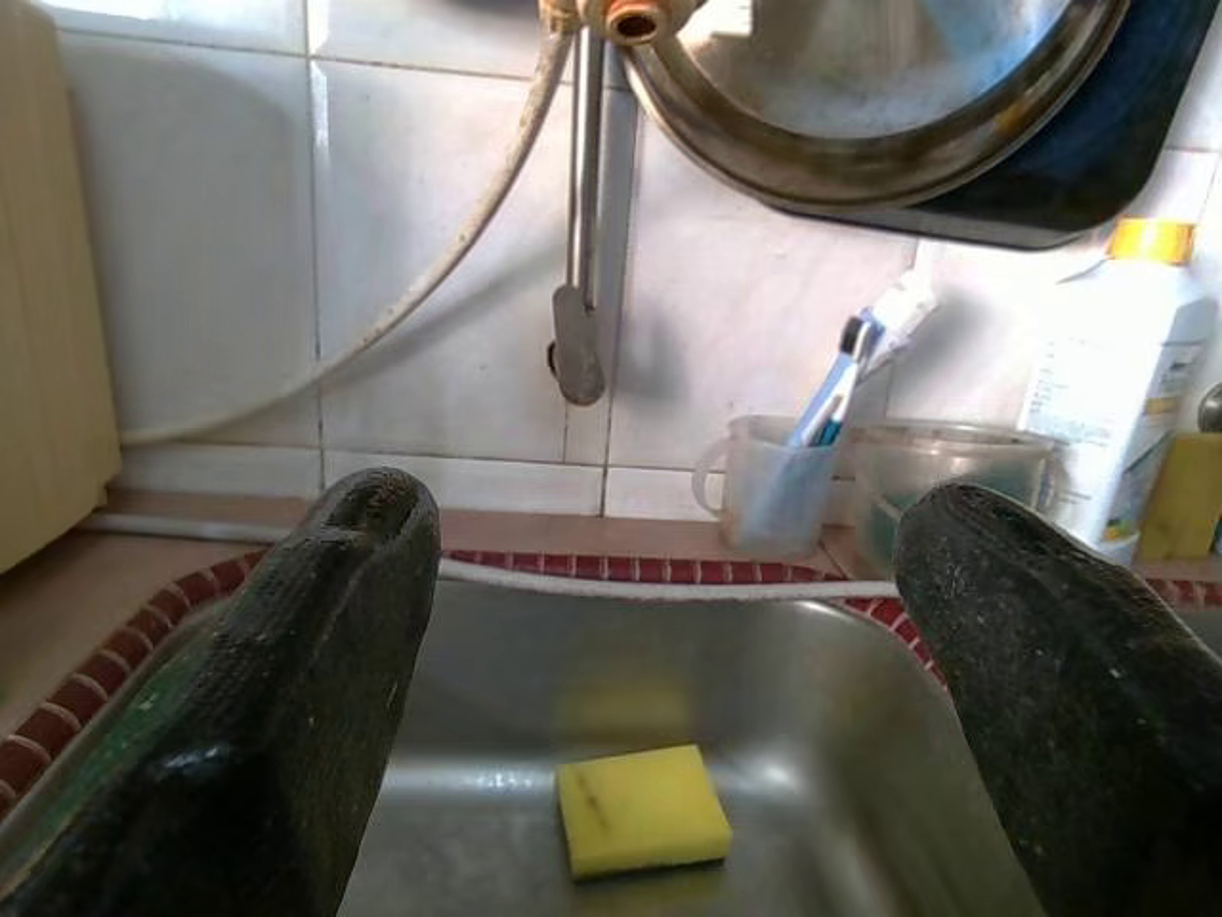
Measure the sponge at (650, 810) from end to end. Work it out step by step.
Real size ≈ 9.4 cm
Edges: (562, 824), (719, 800)
Apparent size = √((719 - 562)² + (824 - 800)²) = 159 px
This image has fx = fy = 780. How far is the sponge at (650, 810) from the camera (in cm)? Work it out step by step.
Depth = focal length × real size / apparent size = 780 × 9.4 / 159 = 46.1 cm
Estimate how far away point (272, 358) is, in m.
0.480
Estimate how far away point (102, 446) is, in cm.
44.3
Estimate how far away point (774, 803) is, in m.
0.485
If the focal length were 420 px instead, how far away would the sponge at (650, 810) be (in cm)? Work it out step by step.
Depth = focal length × real size / apparent size = 420 × 9.4 / 159 = 24.8 cm
